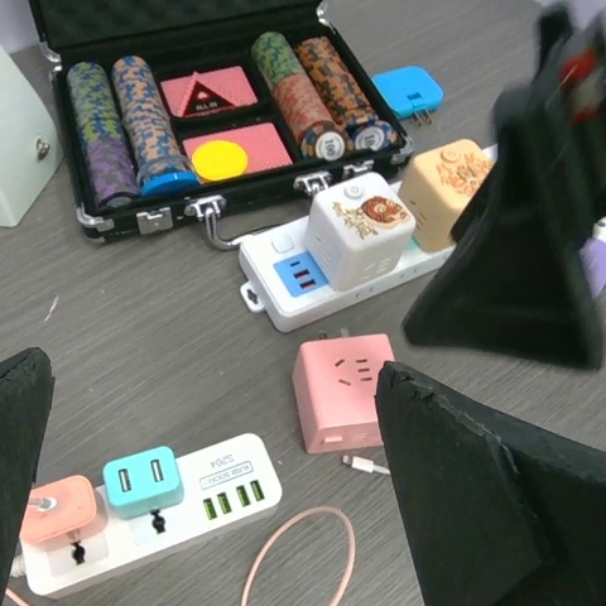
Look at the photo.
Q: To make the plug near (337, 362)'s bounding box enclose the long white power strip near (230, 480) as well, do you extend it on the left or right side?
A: Left.
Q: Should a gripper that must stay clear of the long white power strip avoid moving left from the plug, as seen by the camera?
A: Yes.
